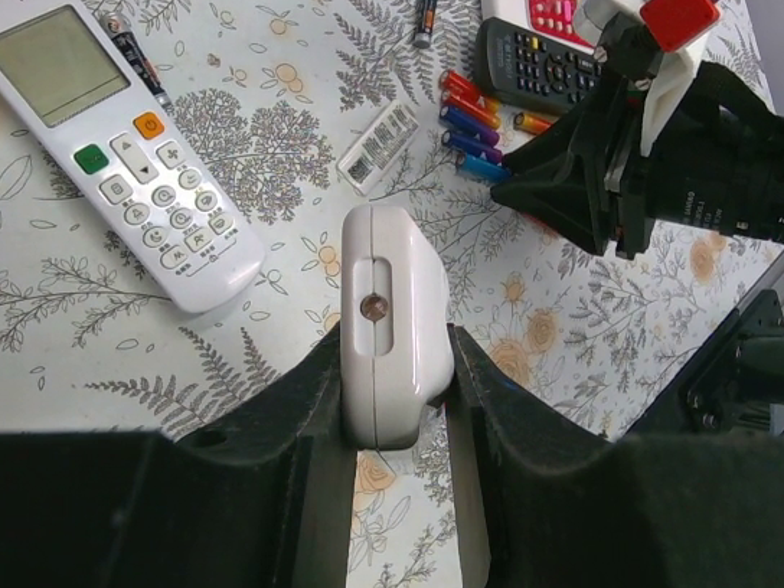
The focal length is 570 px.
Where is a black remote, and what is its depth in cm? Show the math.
Position in the image: (533, 72)
Endpoints: (519, 105), (544, 38)
Size in pixels = sqrt((544 - 519)^2 + (105 - 38)^2) = 72 px
Actual size: about 4.8 cm
Depth = focal length * actual size / size in pixels = 570 * 4.8 / 72 = 38.0 cm
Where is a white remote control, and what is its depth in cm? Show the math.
Position in the image: (32, 36)
Endpoints: (68, 174), (155, 101)
Size in pixels = sqrt((155 - 68)^2 + (174 - 101)^2) = 114 px
Actual size: about 4.6 cm
Depth = focal length * actual size / size in pixels = 570 * 4.6 / 114 = 23.0 cm
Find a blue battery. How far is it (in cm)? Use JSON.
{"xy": [451, 116], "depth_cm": 34.1}
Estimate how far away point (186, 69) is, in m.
0.26
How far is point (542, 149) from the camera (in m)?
0.33
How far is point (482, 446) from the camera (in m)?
0.07
